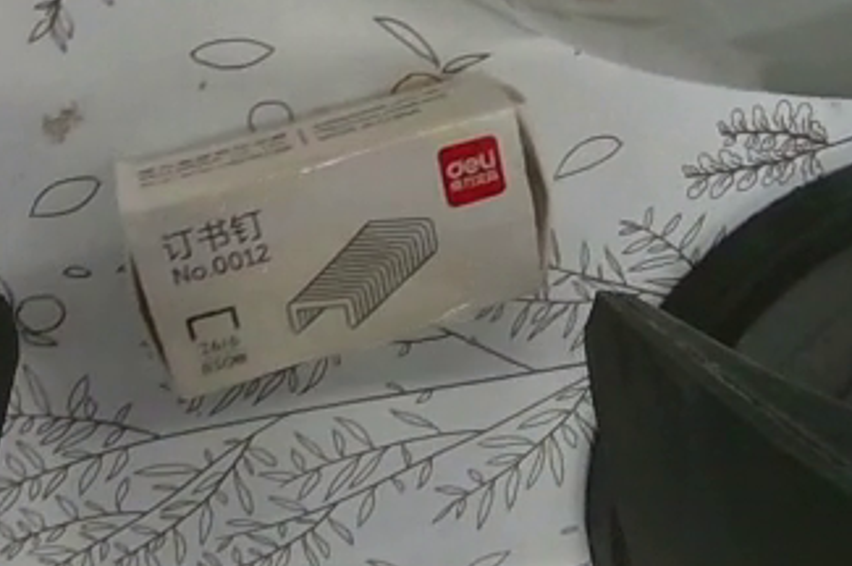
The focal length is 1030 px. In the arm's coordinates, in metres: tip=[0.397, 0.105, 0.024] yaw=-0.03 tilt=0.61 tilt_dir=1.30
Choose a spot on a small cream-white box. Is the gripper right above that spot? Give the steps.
Small cream-white box: pixel (334, 234)
Where the gripper would land: (298, 319)
Gap right in the picture ~ 0.005 m
Gap up in the picture ~ 0.015 m
Picture right, in the arm's axes = (cos(yaw), sin(yaw)) = (cos(-0.03), sin(-0.03)) = (1.000, -0.030)
Picture up, in the arm's axes = (-sin(yaw), cos(yaw)) = (0.030, 1.000)
Move = gap right * picture right + gap up * picture up = 0.005 * (1.000, -0.030) + 0.015 * (0.030, 1.000) = (0.005, 0.015) m
New position = tip + move = (0.397, 0.105) + (0.005, 0.015) = (0.402, 0.120) m
Length of the move = sqrt(0.005**2 + 0.015**2) = 0.016 m
Lined up (within 0.02 m)? 0.016 < 0.02, so yes
